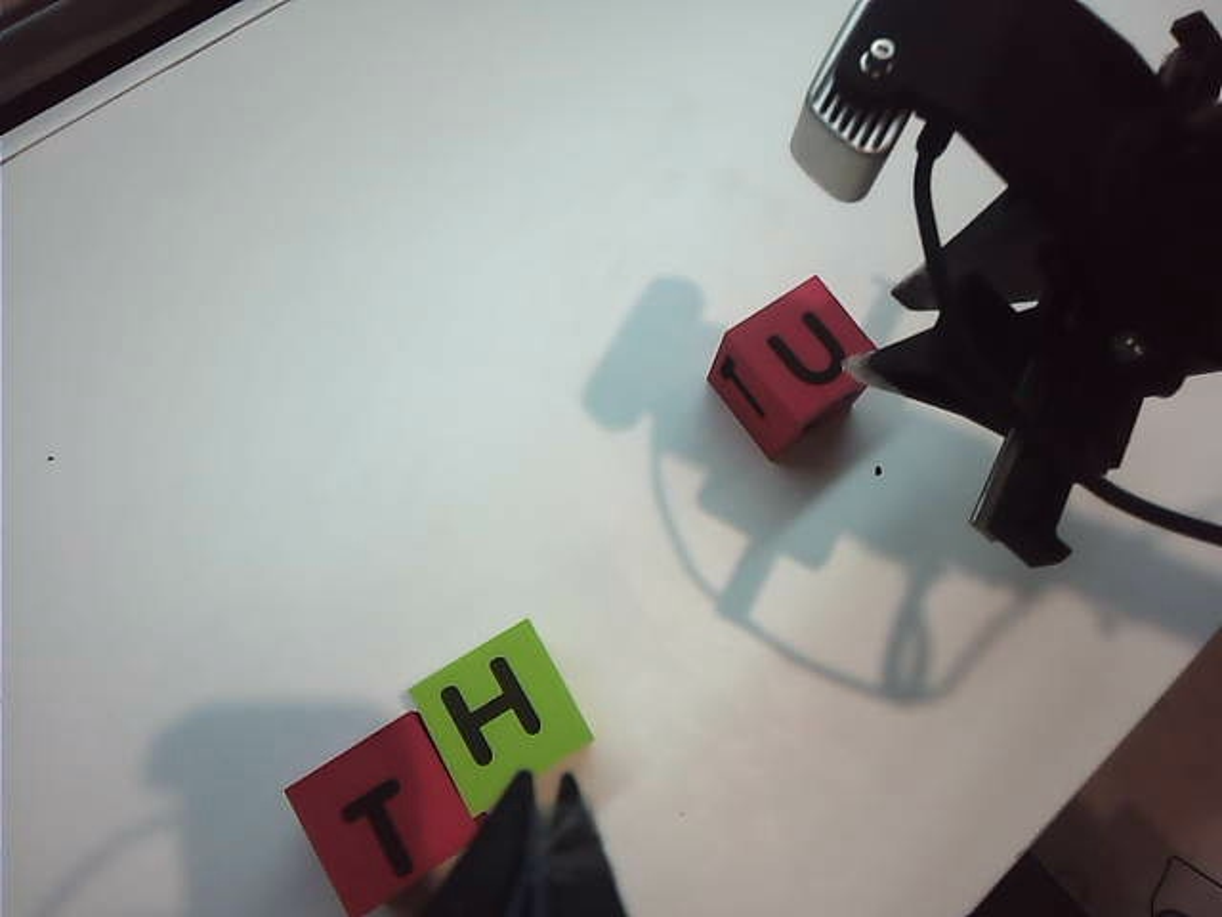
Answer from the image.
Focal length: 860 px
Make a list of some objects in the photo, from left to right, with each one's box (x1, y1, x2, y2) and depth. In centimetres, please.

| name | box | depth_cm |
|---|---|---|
| red letter block | [286, 713, 477, 917] | 30.6 |
| green letter block | [411, 621, 592, 814] | 31.9 |
| red letter block | [708, 277, 874, 458] | 36.8 |

